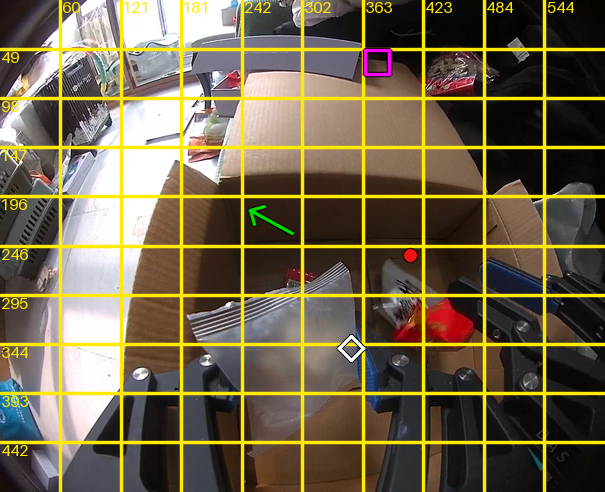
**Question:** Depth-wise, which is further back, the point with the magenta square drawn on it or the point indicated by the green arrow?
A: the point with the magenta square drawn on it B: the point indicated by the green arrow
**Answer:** A

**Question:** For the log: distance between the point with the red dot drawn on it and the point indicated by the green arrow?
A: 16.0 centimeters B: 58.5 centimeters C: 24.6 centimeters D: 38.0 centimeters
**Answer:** A

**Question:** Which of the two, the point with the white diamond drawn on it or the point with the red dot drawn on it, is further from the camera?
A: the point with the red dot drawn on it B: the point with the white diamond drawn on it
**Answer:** A

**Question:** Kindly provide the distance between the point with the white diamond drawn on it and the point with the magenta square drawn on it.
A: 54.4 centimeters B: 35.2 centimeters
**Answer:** B

